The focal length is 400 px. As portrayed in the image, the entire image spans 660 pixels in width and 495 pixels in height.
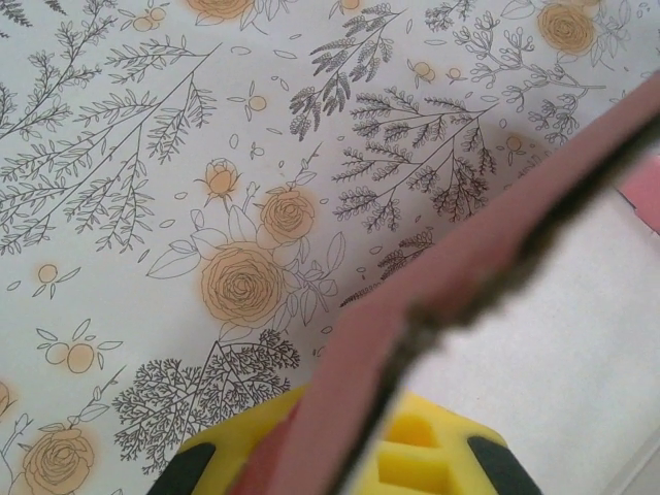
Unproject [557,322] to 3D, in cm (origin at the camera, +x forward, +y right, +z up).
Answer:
(20.7, 11.6, -3.8)

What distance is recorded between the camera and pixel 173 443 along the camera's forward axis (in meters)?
0.176

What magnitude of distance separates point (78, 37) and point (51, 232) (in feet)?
0.352

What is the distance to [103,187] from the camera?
0.644 ft

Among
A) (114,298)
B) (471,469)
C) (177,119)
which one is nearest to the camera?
(471,469)

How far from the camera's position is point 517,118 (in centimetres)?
23.8

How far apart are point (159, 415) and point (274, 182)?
123mm

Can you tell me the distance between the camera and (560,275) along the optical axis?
0.212 metres

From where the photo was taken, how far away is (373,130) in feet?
0.732

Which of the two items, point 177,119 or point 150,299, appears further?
point 177,119

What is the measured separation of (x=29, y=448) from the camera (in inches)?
6.62

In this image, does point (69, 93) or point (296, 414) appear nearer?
point (296, 414)

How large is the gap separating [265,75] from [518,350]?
0.197m

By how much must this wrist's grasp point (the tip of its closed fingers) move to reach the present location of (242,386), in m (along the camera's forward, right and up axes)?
(0.091, -0.044, -0.029)

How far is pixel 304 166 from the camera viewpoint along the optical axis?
0.698ft

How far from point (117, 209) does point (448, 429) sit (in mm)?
186

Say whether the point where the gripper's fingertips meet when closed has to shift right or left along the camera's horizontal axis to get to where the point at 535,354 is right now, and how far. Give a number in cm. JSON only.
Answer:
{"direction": "right", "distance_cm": 10.0}

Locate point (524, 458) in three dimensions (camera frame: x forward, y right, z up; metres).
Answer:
(0.188, 0.090, -0.099)

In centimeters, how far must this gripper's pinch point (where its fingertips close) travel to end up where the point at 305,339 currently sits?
10.1

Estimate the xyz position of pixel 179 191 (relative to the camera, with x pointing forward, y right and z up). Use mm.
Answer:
(201, -77, 29)

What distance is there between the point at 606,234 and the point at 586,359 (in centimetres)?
7.0

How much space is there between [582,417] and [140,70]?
11.37 inches

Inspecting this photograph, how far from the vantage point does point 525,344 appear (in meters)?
0.201

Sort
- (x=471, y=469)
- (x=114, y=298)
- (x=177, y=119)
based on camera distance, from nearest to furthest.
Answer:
(x=471, y=469) → (x=114, y=298) → (x=177, y=119)

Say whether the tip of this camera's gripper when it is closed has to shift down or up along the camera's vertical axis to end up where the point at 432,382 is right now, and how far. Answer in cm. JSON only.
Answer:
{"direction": "down", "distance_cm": 2.8}

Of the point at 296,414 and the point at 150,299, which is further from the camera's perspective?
the point at 150,299

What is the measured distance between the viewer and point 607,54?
0.259m
